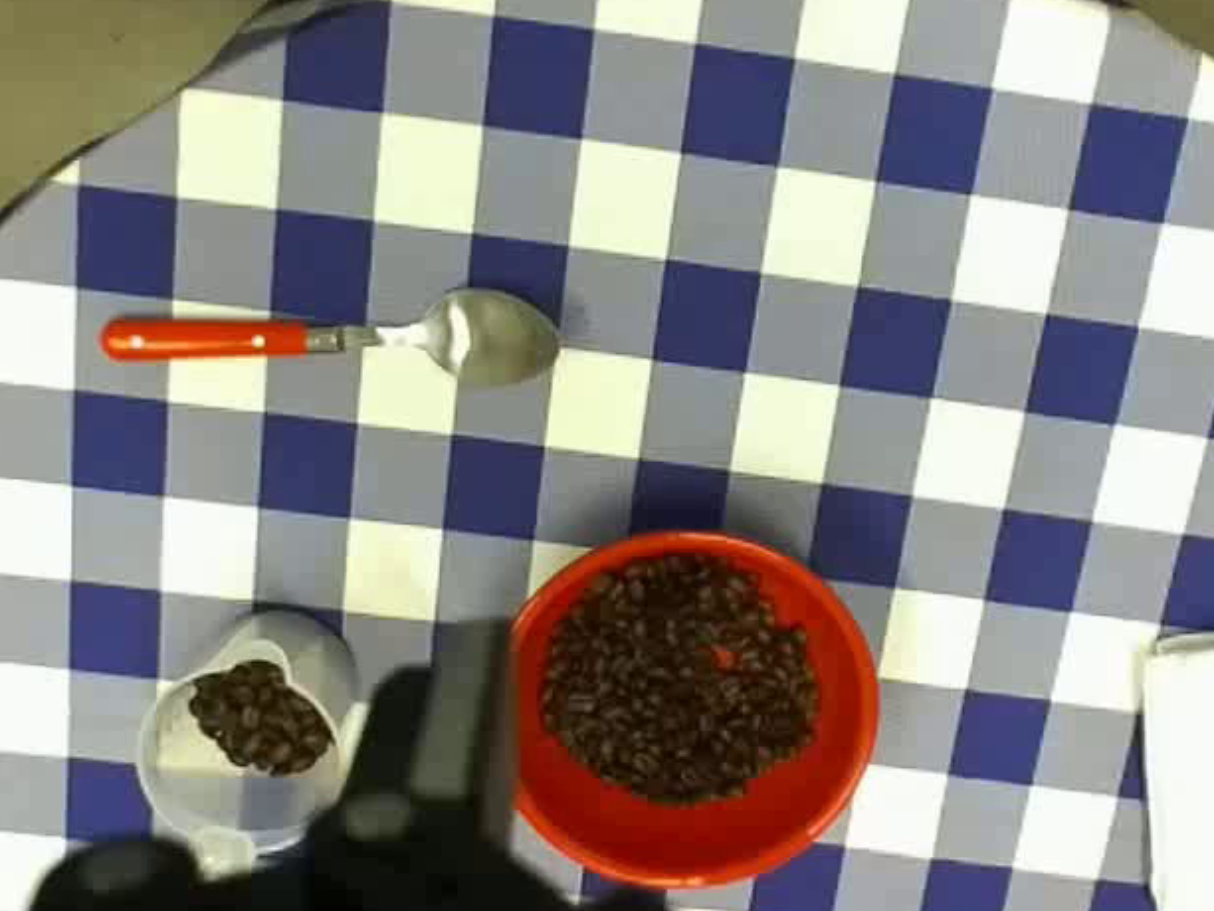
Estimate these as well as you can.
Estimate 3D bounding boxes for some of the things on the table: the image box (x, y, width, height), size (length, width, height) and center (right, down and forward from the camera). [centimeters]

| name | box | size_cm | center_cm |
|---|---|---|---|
| spoon with red handle | [101, 287, 459, 99] | [18.6, 3.6, 2.2] | [-11.4, -4.6, 60.6] |

